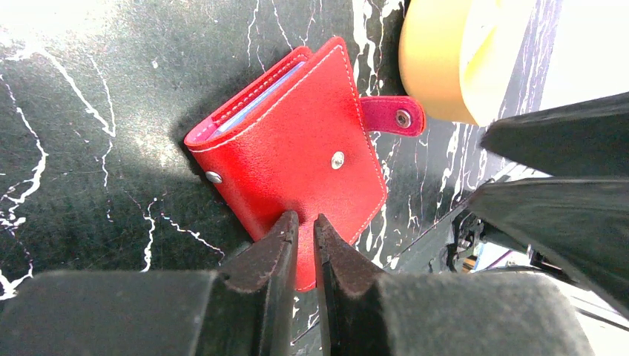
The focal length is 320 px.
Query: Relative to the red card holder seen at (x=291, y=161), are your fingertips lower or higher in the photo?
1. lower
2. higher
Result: 1. lower
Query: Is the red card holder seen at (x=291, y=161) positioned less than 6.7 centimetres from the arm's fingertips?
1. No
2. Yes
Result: 2. Yes
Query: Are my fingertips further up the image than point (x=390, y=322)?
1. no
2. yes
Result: 2. yes
